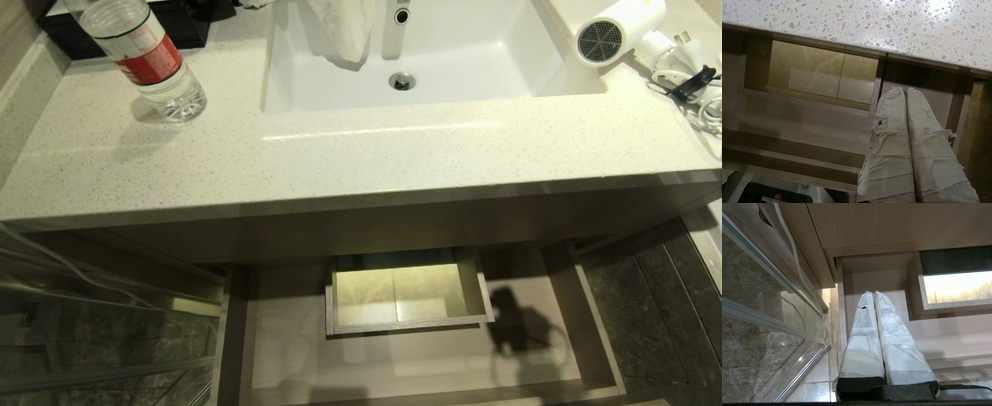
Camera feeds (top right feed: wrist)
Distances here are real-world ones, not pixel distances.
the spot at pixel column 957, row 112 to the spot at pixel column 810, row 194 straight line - 609 millimeters
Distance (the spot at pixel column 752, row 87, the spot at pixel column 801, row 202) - 461 millimeters
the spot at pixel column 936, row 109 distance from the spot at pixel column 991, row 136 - 189 millimeters
